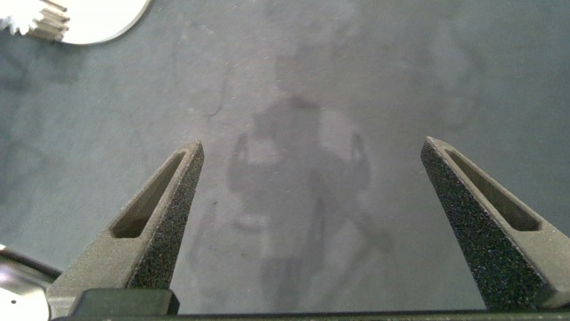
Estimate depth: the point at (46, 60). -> approx. 25.4 cm
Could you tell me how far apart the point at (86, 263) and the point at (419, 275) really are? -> approx. 29.4 cm
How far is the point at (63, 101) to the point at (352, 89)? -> approx. 26.1 cm
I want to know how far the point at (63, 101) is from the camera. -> approx. 26.1 cm
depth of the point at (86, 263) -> approx. 7.1 cm
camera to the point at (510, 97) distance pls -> approx. 25.2 cm
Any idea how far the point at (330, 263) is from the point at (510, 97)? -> approx. 22.2 cm
